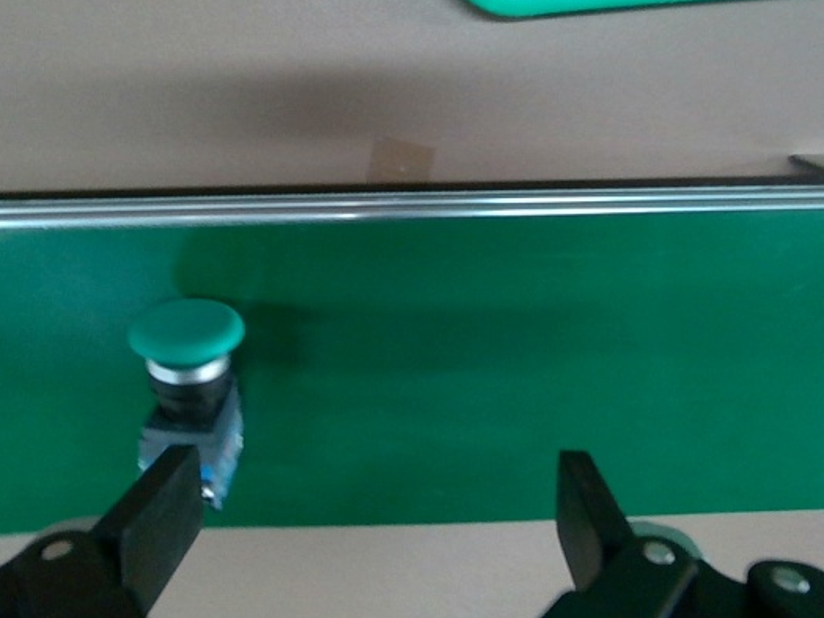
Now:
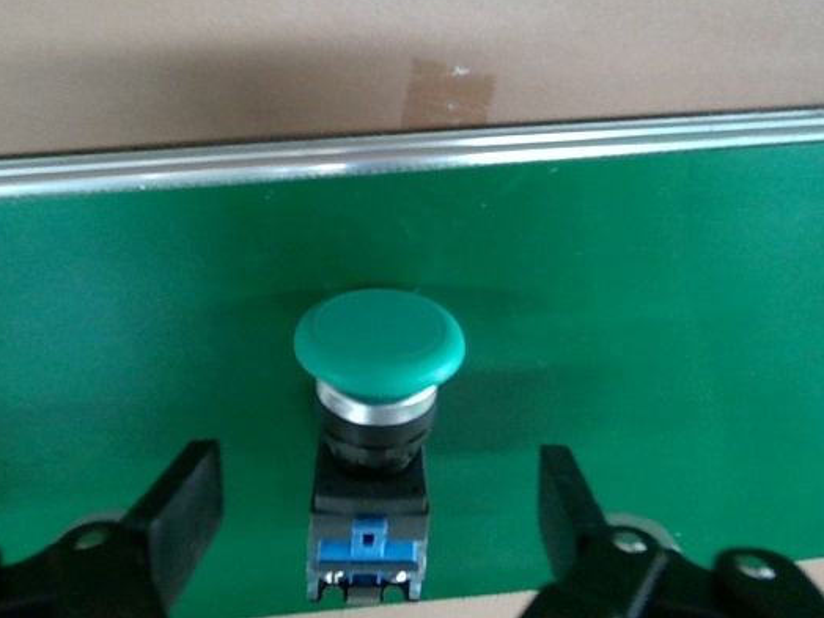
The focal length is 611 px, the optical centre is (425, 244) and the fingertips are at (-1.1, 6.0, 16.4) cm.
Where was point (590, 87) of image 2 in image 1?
[506, 159]
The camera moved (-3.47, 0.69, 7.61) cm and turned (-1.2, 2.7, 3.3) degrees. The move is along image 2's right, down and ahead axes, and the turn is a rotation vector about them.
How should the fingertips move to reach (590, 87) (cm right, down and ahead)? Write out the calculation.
Match in image 1: (506, 159)
Lens distortion: small
With the camera's turn undone = (506, 159) rotated by (1.2, -2.7, -3.3) degrees = (472, 143)
Shift in x = 472 − 590 = -118 px
Pixels from centre = 472 − 425 = 47 px
Depth = (focal length × move right − pixels from centre × move ahead) ÷ shift = (611 × (-3.47) − 47 × 7.61) ÷ (-118) = (-2120.17 − 357.67) ÷ (-118) = -2477.84 ÷ (-118) = 21.0 cm
Right of the camera = (x − centre x) × depth ÷ focal length = (590 − 425) × 21.0 ÷ 611 = 5.7 cm
Down from the camera = (y − centre y) × depth ÷ focal length = (87 − 244) × 21.0 ÷ 611 = -5.4 cm
From the fingertips = (right, down, depth) − fingertips = (5.7, -5.4, 21.0) − (-1.1, 6.0, 16.4) = (6.8, -11.4, 4.6) cm
Between the fingers? no
